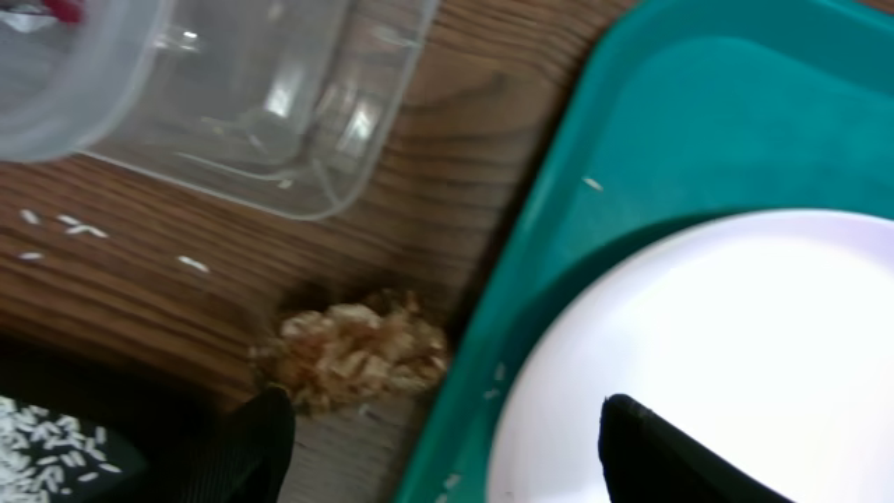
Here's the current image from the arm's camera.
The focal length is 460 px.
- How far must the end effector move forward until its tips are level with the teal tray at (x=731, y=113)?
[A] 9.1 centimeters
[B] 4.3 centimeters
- [A] 9.1 centimeters
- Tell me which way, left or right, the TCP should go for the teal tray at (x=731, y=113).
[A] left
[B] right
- [B] right
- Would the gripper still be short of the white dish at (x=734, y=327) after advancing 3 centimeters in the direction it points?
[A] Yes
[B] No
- [A] Yes
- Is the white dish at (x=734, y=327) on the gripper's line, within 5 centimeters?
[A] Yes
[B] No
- [B] No
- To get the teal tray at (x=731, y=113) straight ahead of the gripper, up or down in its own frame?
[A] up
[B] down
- [A] up
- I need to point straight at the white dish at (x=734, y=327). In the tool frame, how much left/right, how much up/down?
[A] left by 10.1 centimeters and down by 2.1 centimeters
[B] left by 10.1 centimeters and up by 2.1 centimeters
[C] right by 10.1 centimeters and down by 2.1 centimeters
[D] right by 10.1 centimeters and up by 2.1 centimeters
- [C] right by 10.1 centimeters and down by 2.1 centimeters
